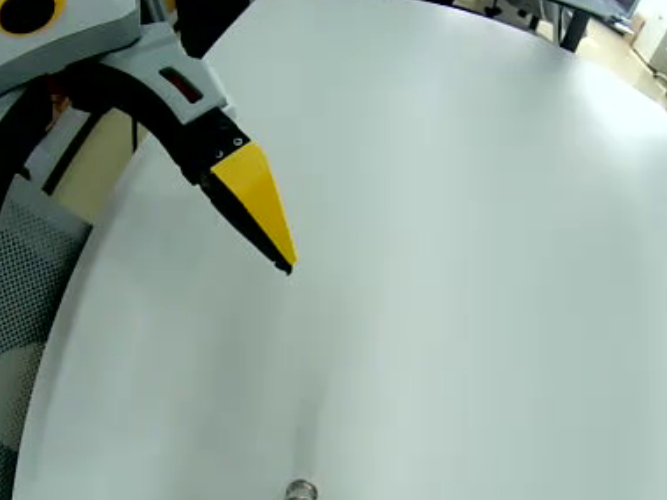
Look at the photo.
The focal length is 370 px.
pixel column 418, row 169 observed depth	28.4 centimeters.
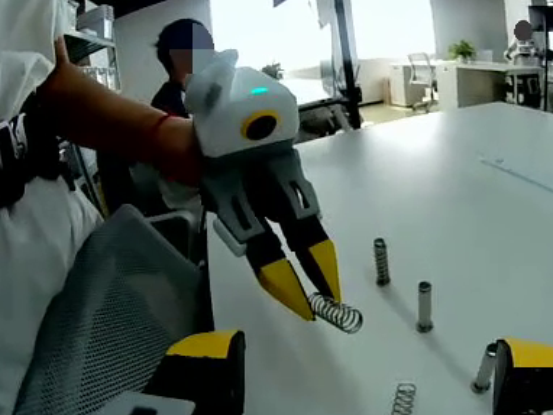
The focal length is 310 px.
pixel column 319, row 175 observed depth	64.8 centimeters.
